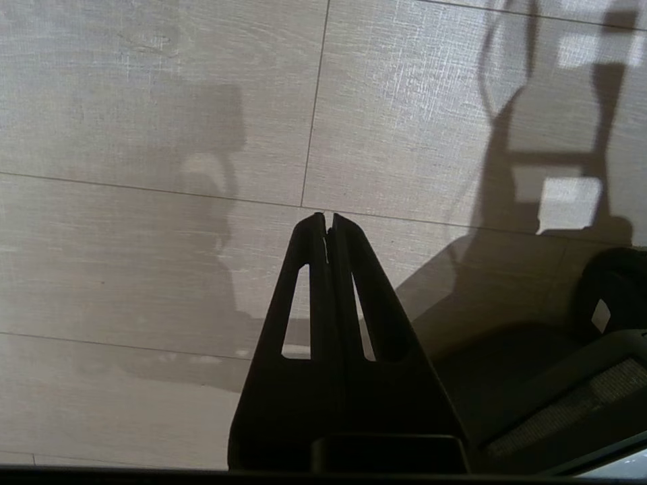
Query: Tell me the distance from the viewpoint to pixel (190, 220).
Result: 44.6 cm
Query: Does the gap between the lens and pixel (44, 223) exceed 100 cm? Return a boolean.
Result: false
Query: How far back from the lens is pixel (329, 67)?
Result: 39.8 cm
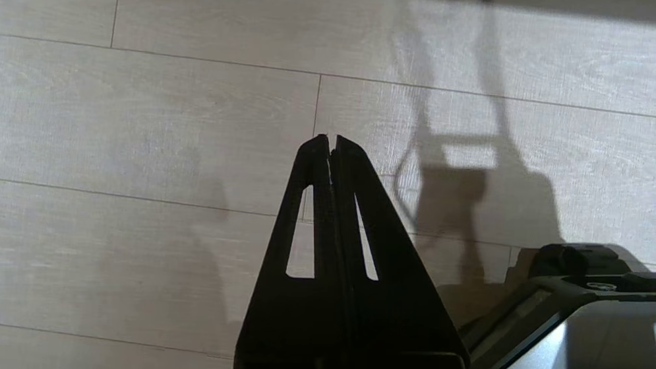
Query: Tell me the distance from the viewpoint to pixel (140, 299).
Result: 57.2 cm
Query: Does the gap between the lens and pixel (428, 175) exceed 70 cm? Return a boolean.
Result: false
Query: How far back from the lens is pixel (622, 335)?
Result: 35.5 cm
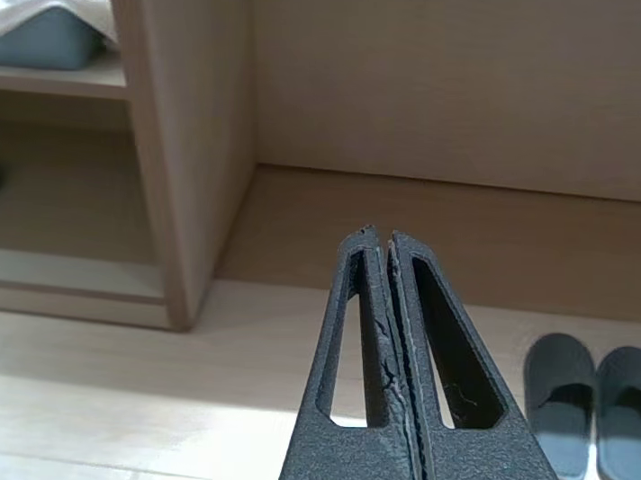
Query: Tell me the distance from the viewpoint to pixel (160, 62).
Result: 71.3 cm
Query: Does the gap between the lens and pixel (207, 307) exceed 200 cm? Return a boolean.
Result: false
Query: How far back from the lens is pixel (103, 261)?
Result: 99.1 cm
